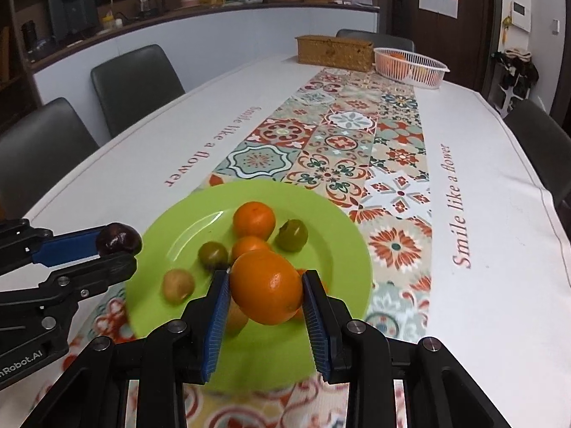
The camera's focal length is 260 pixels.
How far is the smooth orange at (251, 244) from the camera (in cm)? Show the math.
Real span ~ 3.0 cm
Opposite edges: (231, 251), (265, 240)
Apparent span = sqrt((265 - 231)**2 + (251 - 240)**2) = 36 px
Distance = focal length * real span / apparent span = 260 * 3.0 / 36 = 21.7 cm
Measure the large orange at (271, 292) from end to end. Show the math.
Real span ~ 3.6 cm
Opposite edges: (238, 258), (293, 314)
Apparent span = sqrt((293 - 238)**2 + (314 - 258)**2) = 78 px
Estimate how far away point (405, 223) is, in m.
0.263
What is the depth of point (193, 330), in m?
0.081
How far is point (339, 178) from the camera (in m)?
0.327
